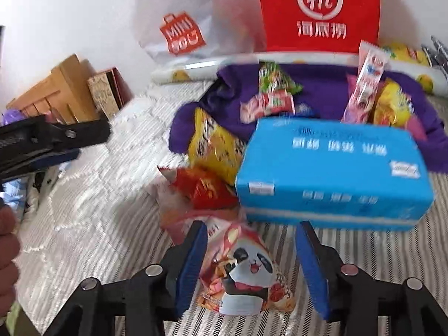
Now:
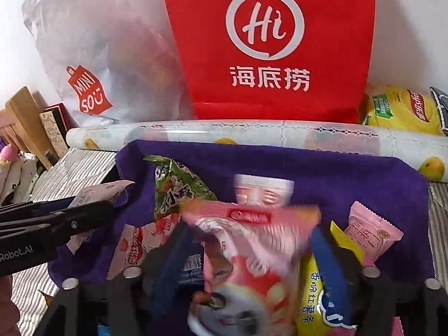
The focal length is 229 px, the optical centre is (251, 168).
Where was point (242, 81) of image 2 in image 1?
[304, 31]
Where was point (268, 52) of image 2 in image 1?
[321, 15]
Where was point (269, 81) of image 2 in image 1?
[321, 31]
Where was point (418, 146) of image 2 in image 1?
[414, 69]
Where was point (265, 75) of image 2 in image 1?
[320, 27]
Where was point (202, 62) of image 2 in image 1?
[278, 19]
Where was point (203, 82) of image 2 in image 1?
[278, 32]
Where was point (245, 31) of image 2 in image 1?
[308, 2]
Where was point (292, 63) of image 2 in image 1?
[336, 21]
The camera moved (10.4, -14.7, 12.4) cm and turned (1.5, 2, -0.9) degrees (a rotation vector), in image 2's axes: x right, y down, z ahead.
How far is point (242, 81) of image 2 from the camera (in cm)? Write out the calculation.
In image 1: (304, 31)
Lens distortion: too large to triangulate
Depth by eye ≈ 26.3 cm
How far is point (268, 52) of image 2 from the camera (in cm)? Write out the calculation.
In image 1: (321, 15)
Lens distortion: too large to triangulate
Depth by eye ≈ 22.6 cm
